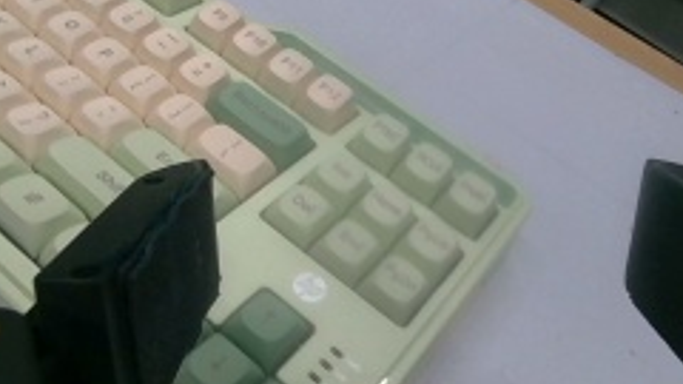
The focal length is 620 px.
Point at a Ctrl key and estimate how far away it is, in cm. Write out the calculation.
Pixel: (29, 209)
Edge pixels: (11, 234), (55, 190)
Span in the image = sqrt((55 - 11)^2 + (234 - 190)^2) = 62 px
True span ≈ 1.6 cm
Distance from the camera = focal length * true span / span in the image = 620 * 1.6 / 62 = 16.0 cm
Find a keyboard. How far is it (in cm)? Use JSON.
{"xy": [12, 64], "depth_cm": 20.6}
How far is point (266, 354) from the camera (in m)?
0.163
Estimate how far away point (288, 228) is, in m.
0.194
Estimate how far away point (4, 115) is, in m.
0.189
